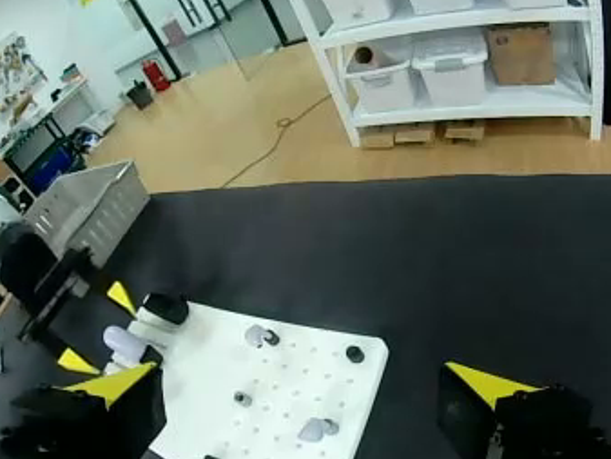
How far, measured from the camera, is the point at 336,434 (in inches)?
9.80

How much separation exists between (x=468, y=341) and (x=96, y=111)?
5.201 m

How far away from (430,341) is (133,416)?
24.3 centimetres

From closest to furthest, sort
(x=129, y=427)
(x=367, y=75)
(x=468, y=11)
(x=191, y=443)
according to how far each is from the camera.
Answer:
(x=129, y=427), (x=191, y=443), (x=468, y=11), (x=367, y=75)

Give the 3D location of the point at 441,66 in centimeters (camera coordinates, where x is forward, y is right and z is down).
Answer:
(136.5, 53.7, -65.4)

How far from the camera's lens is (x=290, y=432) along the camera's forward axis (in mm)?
262

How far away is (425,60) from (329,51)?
43.9 centimetres

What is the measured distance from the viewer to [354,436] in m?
0.243

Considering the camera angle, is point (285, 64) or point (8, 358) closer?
point (8, 358)

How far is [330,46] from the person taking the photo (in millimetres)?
1459

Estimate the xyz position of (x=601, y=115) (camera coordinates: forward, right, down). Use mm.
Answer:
(1185, 1214, -481)

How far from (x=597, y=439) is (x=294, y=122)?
238.0 centimetres

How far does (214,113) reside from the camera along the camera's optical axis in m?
2.985

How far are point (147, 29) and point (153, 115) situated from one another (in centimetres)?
122.1

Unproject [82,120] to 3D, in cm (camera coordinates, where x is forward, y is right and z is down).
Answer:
(411.5, -281.2, -137.8)

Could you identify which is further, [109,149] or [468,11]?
[109,149]

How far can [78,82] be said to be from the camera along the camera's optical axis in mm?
3914

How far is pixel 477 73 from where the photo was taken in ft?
4.393

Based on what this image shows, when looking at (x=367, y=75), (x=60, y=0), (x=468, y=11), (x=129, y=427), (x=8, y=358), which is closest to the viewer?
(x=129, y=427)

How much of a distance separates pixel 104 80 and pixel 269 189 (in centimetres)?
505.1

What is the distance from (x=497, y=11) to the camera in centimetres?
108.4

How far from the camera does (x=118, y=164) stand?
614 millimetres

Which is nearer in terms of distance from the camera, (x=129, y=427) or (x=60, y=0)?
(x=129, y=427)
